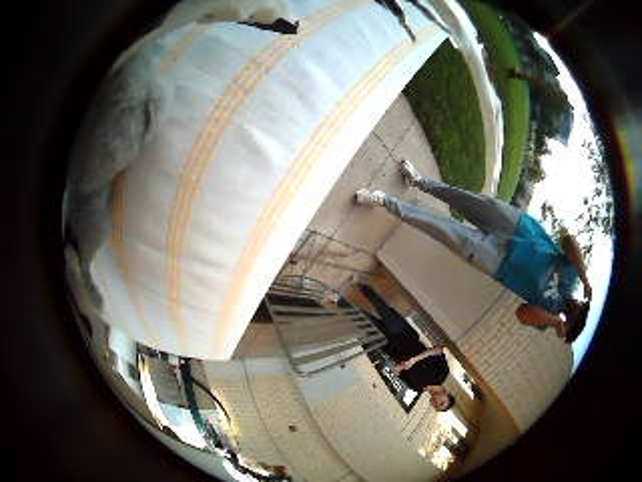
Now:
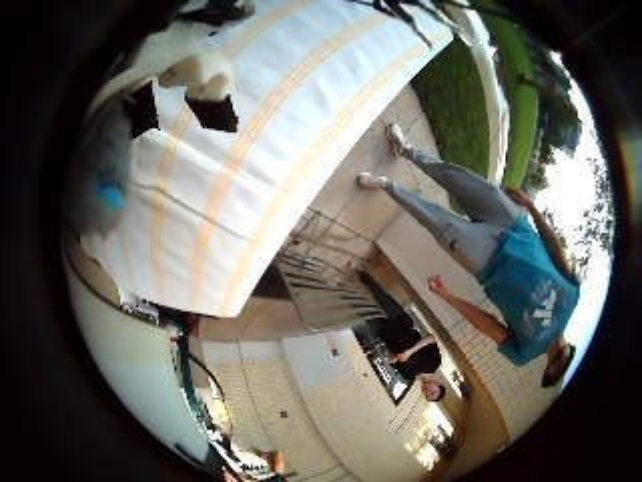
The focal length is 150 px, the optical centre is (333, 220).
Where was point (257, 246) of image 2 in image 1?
[231, 314]
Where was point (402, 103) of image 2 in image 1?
[393, 114]
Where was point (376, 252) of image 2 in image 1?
[376, 264]
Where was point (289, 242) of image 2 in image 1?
[287, 262]
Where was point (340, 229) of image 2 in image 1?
[337, 246]
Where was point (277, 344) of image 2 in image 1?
[282, 360]
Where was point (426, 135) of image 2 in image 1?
[421, 143]
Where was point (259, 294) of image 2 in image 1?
[255, 321]
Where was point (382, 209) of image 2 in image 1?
[381, 223]
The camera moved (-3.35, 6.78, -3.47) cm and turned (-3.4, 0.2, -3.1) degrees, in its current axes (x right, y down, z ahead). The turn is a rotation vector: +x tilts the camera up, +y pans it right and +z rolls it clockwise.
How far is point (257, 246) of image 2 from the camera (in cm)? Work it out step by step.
Same point in image 1: (231, 314)
Lens distortion: too large to triangulate
Estimated depth ~ 18.5 cm
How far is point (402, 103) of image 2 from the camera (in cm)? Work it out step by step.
Same point in image 1: (393, 114)
Lens distortion: too large to triangulate
Estimated depth ~ 84.2 cm
